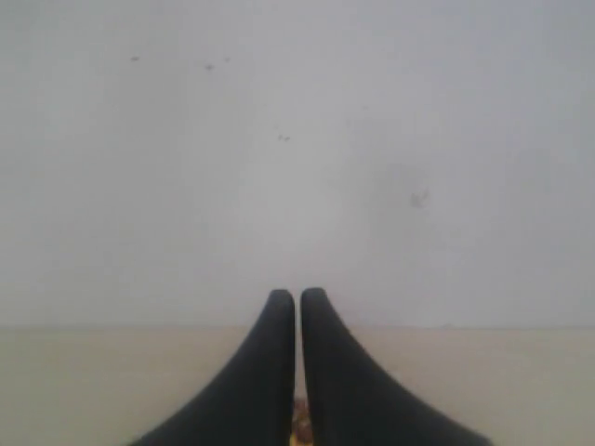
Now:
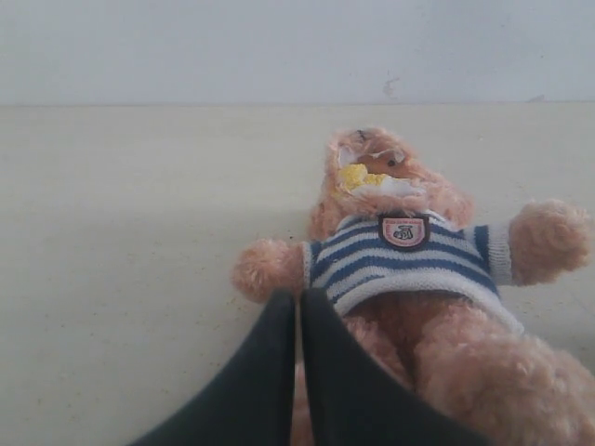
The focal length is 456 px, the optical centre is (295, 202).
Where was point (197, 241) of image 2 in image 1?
out of view
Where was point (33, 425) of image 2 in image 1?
out of view
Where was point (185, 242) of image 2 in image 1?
out of view
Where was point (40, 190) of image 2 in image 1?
out of view
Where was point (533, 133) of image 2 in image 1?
[437, 364]
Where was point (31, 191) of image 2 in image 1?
out of view
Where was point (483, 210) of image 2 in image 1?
out of view
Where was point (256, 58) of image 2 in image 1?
[196, 291]
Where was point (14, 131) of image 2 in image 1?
out of view
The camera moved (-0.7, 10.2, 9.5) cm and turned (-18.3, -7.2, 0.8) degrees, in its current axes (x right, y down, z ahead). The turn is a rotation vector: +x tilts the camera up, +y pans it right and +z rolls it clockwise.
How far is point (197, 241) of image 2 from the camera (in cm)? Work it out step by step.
Same point in image 1: out of view, so can't triangulate
Estimated depth ≈ 41.1 cm
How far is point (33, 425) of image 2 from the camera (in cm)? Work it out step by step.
Same point in image 1: out of view, so can't triangulate
Estimated depth ≈ 27.4 cm
